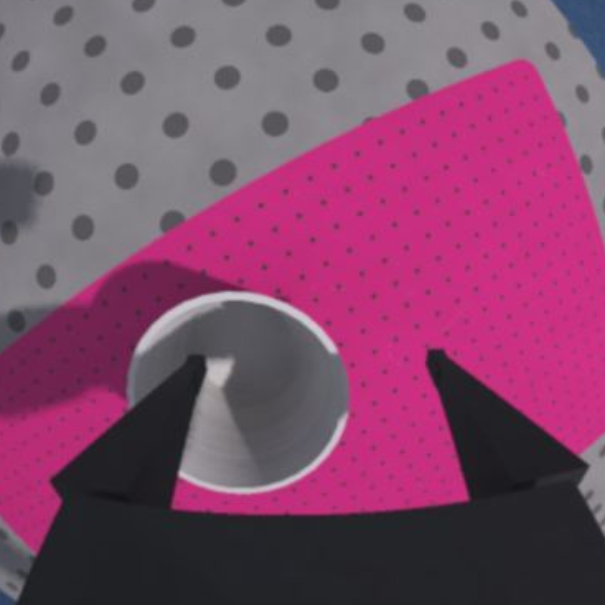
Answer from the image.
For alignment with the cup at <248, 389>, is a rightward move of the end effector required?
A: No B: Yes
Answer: A: No
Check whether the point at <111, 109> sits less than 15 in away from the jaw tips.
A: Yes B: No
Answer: A: Yes
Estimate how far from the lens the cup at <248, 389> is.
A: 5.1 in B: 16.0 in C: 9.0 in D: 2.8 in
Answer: C: 9.0 in
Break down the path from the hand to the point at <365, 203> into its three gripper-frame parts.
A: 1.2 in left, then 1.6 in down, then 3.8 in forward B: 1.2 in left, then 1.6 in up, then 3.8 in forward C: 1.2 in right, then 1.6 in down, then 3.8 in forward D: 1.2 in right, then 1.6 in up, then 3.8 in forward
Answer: D: 1.2 in right, then 1.6 in up, then 3.8 in forward
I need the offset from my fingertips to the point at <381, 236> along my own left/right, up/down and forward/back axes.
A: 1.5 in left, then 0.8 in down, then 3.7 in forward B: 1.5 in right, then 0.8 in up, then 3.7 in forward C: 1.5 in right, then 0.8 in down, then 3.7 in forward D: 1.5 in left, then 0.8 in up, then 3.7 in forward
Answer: B: 1.5 in right, then 0.8 in up, then 3.7 in forward
